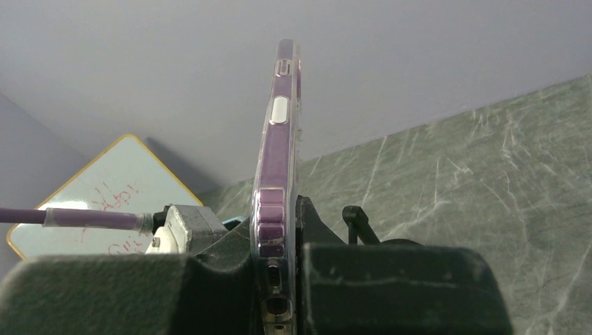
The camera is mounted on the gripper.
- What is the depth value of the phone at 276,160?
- 86 mm
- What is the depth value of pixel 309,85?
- 580 mm
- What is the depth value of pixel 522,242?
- 350 mm
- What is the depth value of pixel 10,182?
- 714 mm
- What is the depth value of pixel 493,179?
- 427 mm
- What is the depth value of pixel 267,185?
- 79 mm
